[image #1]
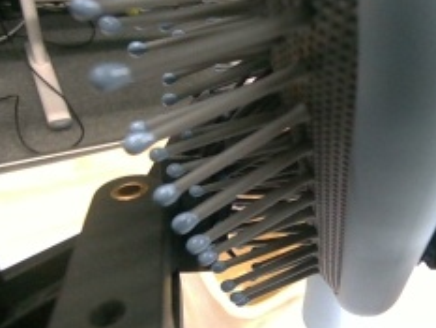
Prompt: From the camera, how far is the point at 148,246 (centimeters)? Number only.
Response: 7.1

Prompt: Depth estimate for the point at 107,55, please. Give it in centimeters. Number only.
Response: 171.4

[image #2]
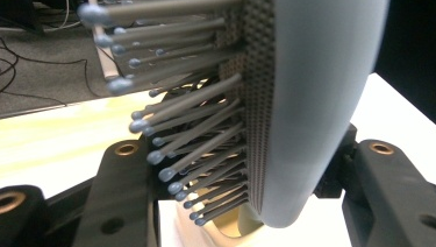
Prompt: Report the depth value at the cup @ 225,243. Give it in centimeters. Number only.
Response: 14.6

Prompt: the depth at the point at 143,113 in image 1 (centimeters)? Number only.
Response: 149.0

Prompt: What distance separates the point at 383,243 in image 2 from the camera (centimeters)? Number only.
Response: 5.8

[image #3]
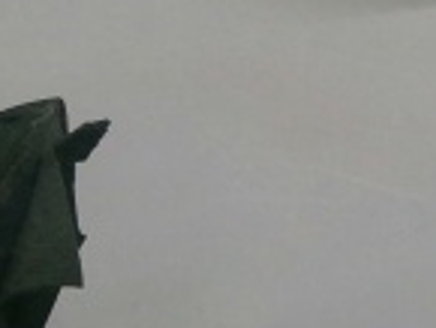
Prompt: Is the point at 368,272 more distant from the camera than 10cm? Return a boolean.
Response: True

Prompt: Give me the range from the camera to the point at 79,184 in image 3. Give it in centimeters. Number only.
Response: 19.8

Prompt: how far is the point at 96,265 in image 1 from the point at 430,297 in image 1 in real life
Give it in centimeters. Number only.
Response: 37.0

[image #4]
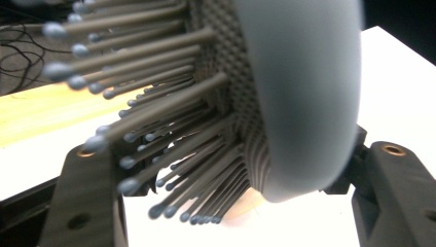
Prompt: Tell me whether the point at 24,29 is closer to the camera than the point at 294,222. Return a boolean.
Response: False

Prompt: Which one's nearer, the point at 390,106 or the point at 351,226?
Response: point at 351,226

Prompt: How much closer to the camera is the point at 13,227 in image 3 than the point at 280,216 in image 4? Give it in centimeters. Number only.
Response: 12.7

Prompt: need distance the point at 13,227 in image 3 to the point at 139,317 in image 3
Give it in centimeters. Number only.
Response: 8.2

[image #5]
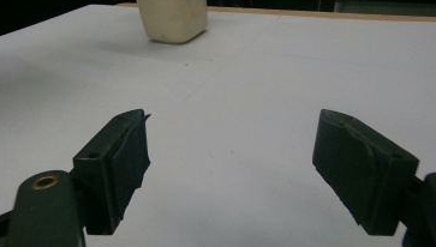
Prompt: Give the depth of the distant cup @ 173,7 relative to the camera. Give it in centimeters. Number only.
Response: 33.6

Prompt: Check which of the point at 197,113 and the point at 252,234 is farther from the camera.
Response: point at 197,113

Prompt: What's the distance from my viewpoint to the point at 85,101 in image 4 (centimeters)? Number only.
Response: 29.1

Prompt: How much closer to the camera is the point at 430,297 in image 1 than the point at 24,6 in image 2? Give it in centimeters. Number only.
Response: 83.4

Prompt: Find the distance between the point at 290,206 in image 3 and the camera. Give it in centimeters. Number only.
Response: 19.8

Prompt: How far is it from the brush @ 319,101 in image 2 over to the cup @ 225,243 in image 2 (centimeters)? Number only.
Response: 12.3

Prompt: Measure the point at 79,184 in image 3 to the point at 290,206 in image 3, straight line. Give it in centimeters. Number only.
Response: 6.4

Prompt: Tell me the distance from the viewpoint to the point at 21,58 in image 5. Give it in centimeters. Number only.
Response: 39.8

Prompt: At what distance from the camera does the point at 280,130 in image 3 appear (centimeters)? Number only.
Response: 22.6

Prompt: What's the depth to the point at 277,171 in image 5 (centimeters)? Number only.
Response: 17.8

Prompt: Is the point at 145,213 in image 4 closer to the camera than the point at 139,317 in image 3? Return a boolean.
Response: False

